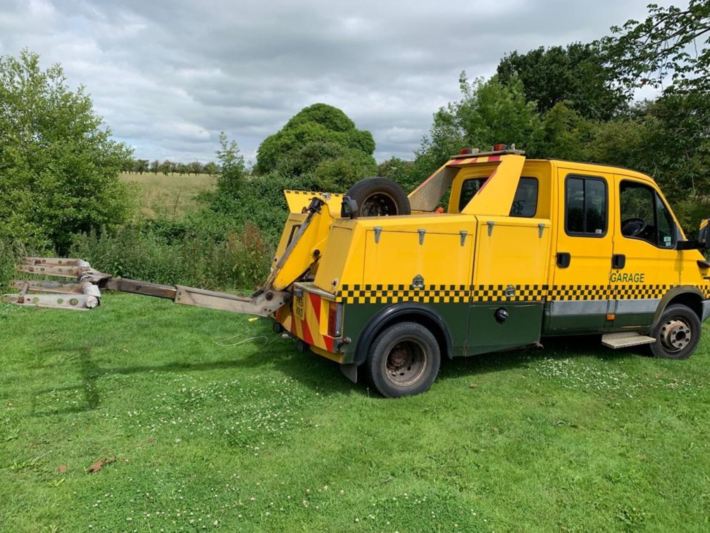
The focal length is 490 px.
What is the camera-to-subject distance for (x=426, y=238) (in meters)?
4.83

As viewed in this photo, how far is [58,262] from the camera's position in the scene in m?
4.92

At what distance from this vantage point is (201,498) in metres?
3.25

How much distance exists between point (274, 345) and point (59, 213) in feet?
26.3

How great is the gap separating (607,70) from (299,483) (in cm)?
1350

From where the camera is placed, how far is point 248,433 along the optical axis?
413 centimetres

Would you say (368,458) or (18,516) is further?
(368,458)

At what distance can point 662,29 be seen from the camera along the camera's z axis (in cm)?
1185

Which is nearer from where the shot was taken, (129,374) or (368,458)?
(368,458)

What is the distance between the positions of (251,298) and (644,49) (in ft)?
40.7

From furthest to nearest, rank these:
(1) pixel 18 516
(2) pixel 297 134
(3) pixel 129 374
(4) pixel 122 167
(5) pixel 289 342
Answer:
(2) pixel 297 134 → (4) pixel 122 167 → (5) pixel 289 342 → (3) pixel 129 374 → (1) pixel 18 516

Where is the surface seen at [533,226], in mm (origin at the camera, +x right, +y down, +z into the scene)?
(1952, -444, 5331)

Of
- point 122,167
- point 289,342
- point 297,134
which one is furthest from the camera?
point 297,134

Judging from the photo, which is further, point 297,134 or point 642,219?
point 297,134

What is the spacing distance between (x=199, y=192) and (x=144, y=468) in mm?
20880

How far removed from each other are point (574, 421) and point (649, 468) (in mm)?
798

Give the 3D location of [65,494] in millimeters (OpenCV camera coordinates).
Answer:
(-1939, 1523, 3260)

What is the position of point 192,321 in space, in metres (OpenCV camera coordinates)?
(-2.60, 0.88, 7.76)

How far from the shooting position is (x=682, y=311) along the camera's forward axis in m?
6.62

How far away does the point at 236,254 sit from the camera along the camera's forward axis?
422 inches

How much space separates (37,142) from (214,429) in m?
11.1

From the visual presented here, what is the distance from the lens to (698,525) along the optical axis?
3.17 metres

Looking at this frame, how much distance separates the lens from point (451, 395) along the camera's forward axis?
16.7ft
